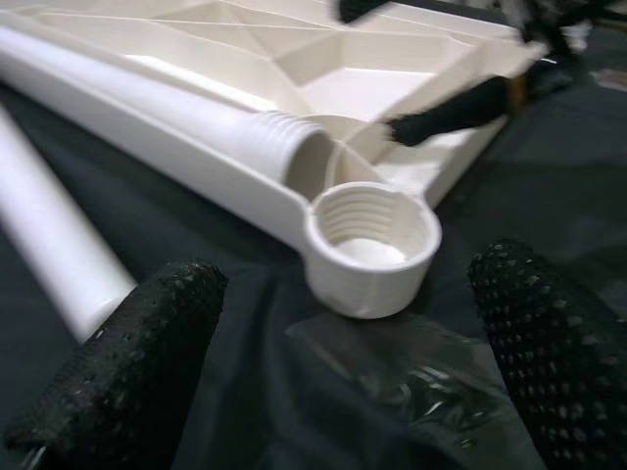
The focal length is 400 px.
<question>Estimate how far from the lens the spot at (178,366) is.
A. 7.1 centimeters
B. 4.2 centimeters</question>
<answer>A</answer>
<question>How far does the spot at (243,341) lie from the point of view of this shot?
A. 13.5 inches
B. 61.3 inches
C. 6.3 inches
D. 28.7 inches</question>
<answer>C</answer>
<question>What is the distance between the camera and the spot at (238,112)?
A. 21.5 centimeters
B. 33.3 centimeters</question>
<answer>A</answer>
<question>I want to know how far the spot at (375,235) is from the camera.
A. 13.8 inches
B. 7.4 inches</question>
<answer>B</answer>
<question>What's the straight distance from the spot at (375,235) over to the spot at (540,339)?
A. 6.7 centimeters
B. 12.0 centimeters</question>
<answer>B</answer>
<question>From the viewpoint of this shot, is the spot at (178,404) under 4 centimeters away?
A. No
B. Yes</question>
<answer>A</answer>
